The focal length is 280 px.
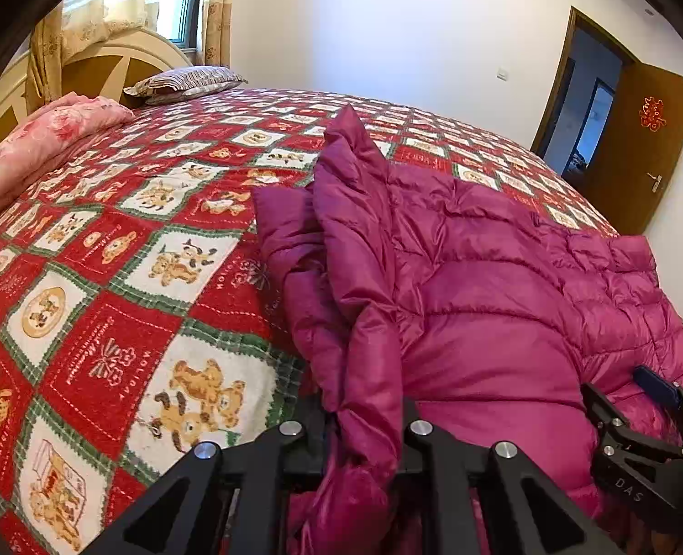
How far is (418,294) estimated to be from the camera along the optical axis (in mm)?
147

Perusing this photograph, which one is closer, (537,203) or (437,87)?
(537,203)

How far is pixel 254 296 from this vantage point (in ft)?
0.56

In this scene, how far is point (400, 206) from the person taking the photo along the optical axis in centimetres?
19.0

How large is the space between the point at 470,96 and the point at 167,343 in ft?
7.75

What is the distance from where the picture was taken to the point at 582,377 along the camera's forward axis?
124 mm

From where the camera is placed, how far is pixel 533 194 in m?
0.45

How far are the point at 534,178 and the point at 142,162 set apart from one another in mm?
846

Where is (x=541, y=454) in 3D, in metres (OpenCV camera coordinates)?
(0.085, 0.074, 0.079)

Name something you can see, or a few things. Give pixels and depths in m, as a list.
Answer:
- patchwork bedspread (121, 269): 0.171 m

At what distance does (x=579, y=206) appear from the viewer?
50.0 cm

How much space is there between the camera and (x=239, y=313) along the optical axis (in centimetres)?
15.9

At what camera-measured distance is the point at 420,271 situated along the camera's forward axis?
159 mm

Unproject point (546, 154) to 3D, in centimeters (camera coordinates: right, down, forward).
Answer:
(291.8, -187.3, 298.7)

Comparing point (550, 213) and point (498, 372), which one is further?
point (550, 213)

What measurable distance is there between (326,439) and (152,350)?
0.12m

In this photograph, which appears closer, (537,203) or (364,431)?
(364,431)

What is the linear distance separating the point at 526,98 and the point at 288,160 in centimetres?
229.9
